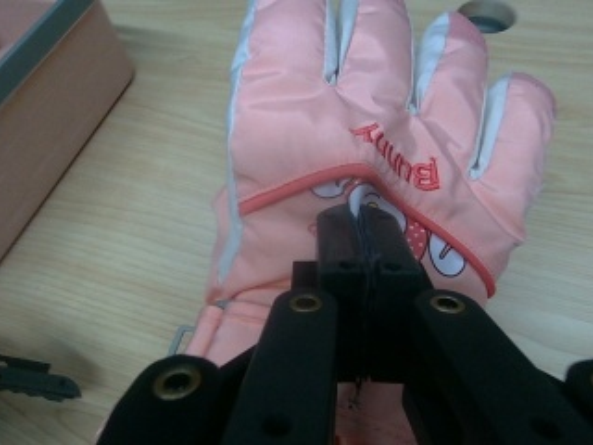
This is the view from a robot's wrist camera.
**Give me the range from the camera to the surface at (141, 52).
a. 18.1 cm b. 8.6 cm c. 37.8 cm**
c. 37.8 cm

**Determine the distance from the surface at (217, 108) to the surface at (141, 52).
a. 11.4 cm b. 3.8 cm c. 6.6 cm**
a. 11.4 cm

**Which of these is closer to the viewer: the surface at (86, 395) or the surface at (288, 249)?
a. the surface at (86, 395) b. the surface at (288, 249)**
b. the surface at (288, 249)

